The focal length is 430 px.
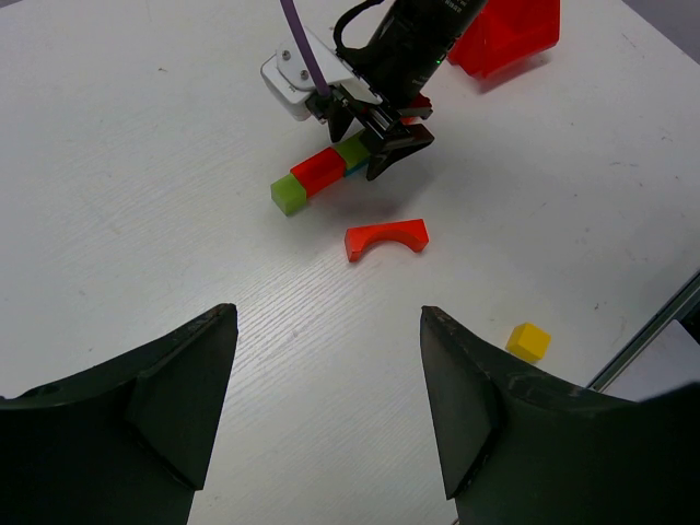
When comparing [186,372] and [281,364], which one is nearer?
[186,372]

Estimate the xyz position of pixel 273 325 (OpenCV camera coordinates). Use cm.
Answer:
(-6.1, 5.3, 38.5)

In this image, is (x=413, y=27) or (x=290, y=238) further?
(x=290, y=238)

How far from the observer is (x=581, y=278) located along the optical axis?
1.435ft

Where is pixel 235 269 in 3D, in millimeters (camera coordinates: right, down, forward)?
(-99, 3, 399)

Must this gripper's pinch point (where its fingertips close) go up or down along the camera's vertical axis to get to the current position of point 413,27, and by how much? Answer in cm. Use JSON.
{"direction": "up", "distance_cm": 18.7}

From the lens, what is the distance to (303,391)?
36.8 cm

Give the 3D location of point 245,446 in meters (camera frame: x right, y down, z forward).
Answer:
(-0.078, 0.146, 0.347)

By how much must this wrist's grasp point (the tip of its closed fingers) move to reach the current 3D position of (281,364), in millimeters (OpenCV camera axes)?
(-47, 69, 224)

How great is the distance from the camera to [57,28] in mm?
470

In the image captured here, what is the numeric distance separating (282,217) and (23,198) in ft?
0.80

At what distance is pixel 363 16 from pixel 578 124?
293 mm

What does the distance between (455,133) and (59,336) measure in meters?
0.44

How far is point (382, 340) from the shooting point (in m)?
0.39

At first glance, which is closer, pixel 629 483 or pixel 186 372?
pixel 629 483

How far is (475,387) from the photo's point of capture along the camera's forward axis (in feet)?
0.28

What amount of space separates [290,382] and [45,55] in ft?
1.43

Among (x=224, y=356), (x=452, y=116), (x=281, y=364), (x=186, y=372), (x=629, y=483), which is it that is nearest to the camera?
(x=629, y=483)

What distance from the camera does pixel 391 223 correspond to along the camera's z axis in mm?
408

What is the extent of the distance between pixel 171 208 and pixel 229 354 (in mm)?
312

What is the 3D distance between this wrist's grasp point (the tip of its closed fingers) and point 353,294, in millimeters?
255

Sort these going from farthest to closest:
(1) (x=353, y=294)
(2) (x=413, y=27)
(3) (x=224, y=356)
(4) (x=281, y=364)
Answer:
(1) (x=353, y=294), (4) (x=281, y=364), (2) (x=413, y=27), (3) (x=224, y=356)

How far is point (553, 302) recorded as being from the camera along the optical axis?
42.5 cm

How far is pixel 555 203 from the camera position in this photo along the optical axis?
466 millimetres

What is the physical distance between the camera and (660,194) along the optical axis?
1.600 ft

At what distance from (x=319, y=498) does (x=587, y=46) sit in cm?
62.5

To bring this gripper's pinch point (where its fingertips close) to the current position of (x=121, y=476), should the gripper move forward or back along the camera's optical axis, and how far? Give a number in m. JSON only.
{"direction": "back", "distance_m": 0.074}
